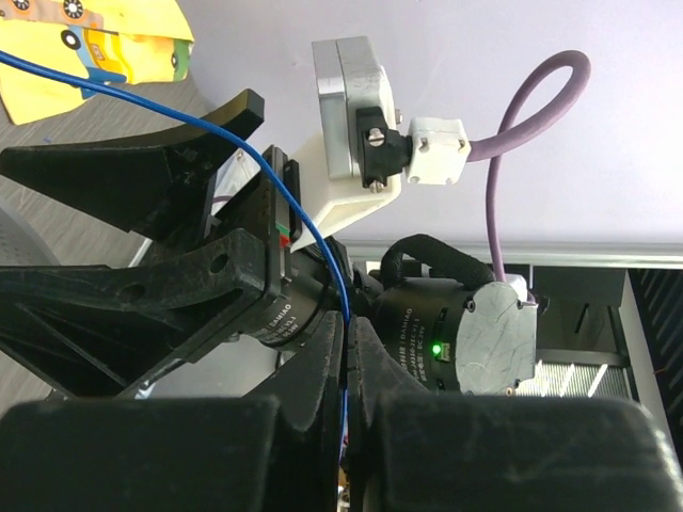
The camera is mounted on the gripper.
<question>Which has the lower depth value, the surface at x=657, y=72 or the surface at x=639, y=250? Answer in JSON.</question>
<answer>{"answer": "surface at x=657, y=72"}</answer>
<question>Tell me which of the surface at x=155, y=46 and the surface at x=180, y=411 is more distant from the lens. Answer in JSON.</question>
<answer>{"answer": "surface at x=155, y=46"}</answer>
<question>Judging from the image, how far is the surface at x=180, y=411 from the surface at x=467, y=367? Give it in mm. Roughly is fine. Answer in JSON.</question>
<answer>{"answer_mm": 163}</answer>
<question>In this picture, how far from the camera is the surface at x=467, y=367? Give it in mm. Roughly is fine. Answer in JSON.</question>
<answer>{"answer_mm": 181}</answer>
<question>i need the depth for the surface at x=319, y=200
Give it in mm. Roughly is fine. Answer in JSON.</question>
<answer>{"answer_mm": 180}</answer>
